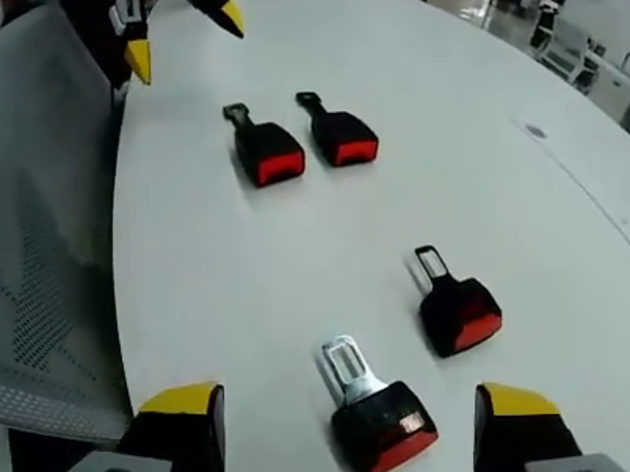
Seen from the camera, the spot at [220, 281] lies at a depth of twenty-four centimetres.
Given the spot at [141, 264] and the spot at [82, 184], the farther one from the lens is the spot at [82, 184].
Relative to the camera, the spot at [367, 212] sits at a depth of thirty centimetres.
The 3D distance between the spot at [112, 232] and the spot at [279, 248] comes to fifteen centimetres.
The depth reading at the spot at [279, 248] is twenty-seven centimetres.
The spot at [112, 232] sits twenty-six centimetres from the camera.
